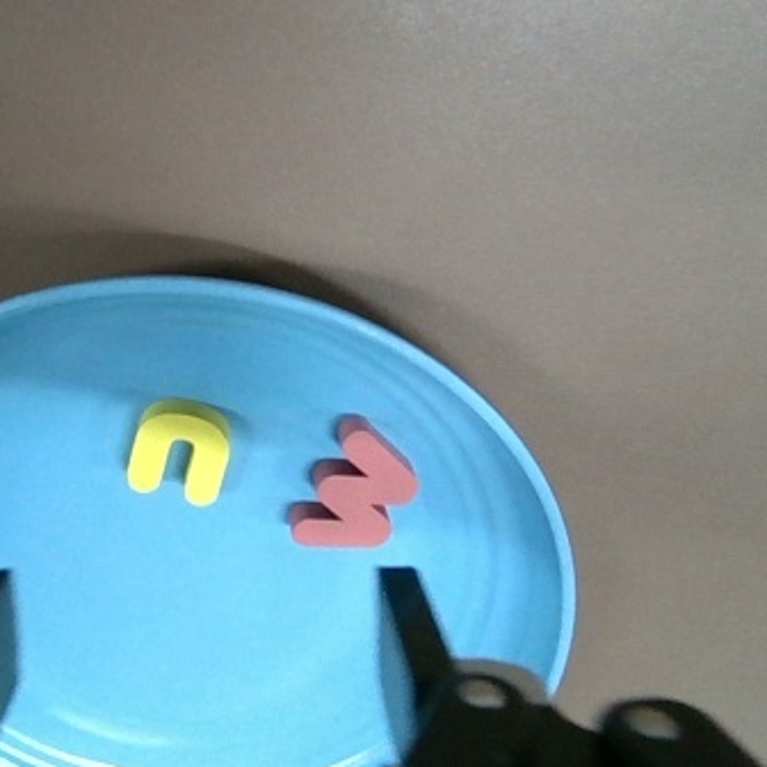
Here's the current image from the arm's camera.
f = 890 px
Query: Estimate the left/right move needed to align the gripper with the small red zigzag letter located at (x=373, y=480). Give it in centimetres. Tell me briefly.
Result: Maybe 4.1 centimetres to the right.
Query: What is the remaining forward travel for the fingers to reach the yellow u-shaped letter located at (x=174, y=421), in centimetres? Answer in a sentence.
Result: I'd say 4.8 centimetres.
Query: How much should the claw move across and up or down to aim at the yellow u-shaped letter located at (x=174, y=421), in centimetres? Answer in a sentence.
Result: Move 0.7 centimetres to the left and 2.0 centimetres up.
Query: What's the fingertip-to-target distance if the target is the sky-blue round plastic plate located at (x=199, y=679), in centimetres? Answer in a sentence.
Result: It measures 10.3 centimetres.
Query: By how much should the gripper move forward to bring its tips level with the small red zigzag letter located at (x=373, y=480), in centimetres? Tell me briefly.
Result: 5.3 centimetres forward.
